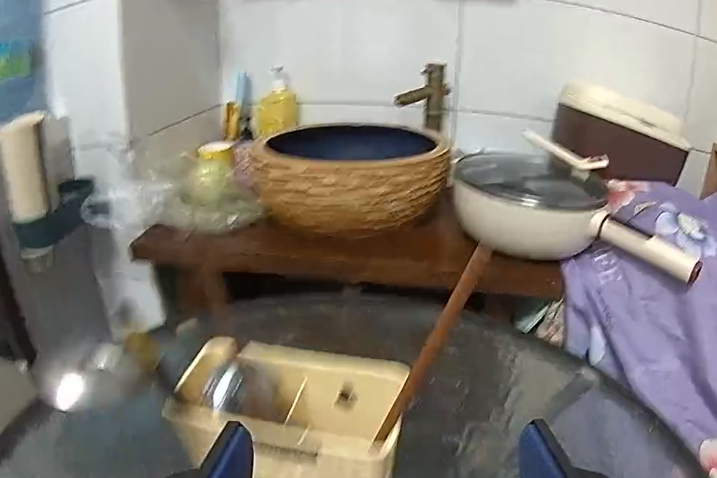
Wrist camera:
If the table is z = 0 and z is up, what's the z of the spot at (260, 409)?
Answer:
Its height is 15.7 centimetres.
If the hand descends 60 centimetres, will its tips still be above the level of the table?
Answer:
nope
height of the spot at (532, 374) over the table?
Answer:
Its height is 0.0 centimetres.
